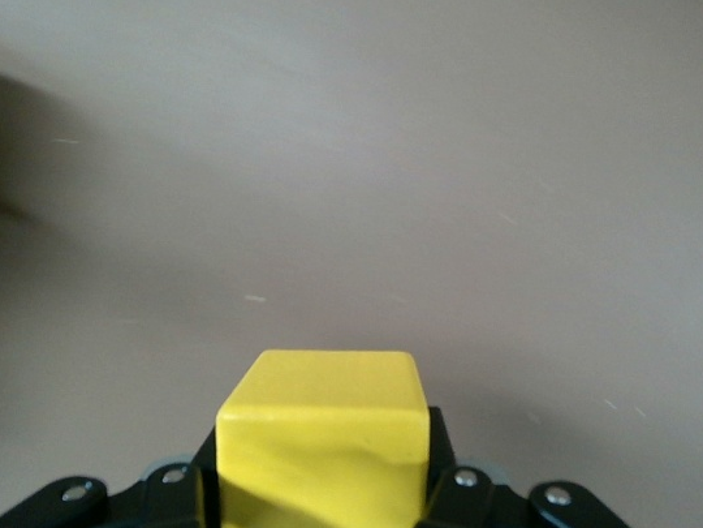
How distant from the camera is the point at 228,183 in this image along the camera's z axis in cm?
37.8

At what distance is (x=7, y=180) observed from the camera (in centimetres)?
40.0

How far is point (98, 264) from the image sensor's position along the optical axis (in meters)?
0.396

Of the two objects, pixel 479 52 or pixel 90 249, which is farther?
pixel 90 249

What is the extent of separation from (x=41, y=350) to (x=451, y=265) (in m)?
0.328

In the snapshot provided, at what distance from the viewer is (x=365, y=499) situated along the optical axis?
0.125 meters

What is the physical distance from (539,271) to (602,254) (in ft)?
0.148

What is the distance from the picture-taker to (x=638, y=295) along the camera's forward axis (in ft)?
1.141

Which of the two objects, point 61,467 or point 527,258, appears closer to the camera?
point 527,258

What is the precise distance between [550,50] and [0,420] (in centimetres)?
50.9

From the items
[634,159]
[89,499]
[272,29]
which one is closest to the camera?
[89,499]

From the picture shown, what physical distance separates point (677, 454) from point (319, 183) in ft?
1.061

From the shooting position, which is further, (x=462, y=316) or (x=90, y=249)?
(x=90, y=249)

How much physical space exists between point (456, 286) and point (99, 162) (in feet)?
0.939

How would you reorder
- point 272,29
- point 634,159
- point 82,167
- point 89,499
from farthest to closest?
point 82,167 > point 272,29 > point 634,159 > point 89,499

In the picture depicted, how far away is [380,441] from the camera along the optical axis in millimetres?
123

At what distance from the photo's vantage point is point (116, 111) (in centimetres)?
38.5

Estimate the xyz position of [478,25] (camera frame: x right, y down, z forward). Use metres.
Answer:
(0.090, -0.169, 0.347)

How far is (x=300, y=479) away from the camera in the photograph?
124 millimetres

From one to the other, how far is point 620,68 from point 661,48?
0.100 feet

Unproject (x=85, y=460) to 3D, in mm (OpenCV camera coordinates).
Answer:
(-212, 157, 411)

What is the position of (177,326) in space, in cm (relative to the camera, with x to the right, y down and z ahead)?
(-13.3, 4.8, 39.2)

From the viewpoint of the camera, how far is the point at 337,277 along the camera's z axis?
374mm
